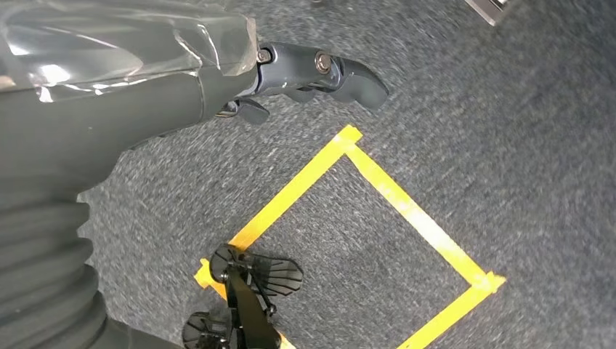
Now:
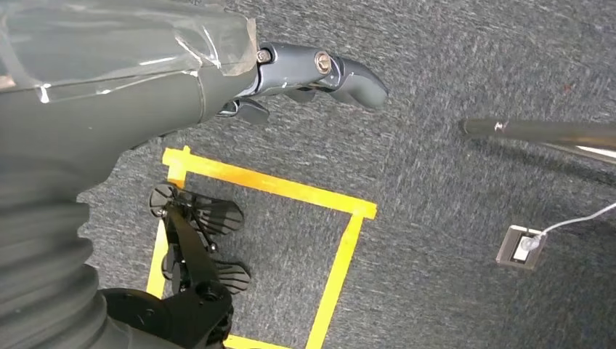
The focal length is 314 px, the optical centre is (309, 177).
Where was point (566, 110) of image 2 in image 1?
out of view
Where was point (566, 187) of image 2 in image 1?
out of view
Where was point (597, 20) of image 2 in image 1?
out of view
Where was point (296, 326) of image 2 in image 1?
out of view
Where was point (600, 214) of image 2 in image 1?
out of view
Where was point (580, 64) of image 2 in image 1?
out of view
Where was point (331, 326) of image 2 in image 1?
out of view
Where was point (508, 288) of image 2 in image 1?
out of view
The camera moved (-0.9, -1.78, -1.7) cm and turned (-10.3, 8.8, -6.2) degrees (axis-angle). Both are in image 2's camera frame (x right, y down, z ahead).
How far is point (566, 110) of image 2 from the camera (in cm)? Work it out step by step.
In image 1: out of view, so can't triangulate
Estimated depth ≈ 53.3 cm
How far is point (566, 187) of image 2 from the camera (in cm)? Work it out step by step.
In image 1: out of view, so can't triangulate
Estimated depth ≈ 57.2 cm
